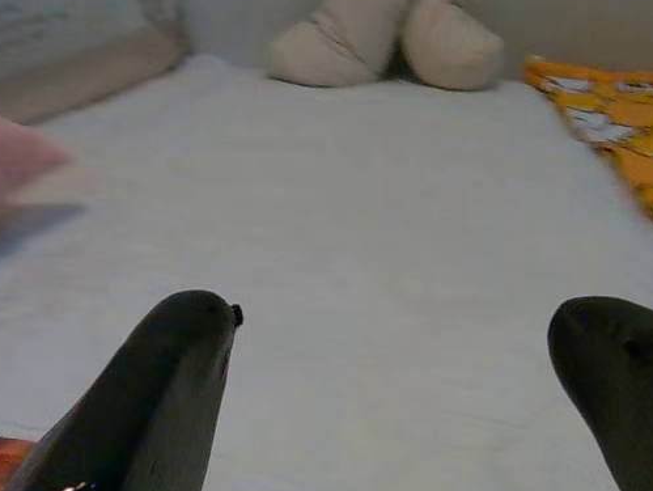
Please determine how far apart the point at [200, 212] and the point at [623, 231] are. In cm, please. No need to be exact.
Just about 43 cm.
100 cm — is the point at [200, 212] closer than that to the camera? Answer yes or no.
yes
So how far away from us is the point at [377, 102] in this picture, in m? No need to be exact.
Roughly 0.94 m from the viewpoint.
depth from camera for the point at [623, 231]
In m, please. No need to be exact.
Depth: 0.53 m.
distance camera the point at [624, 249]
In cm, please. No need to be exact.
The depth is 50 cm.
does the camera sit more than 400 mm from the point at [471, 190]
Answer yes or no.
yes
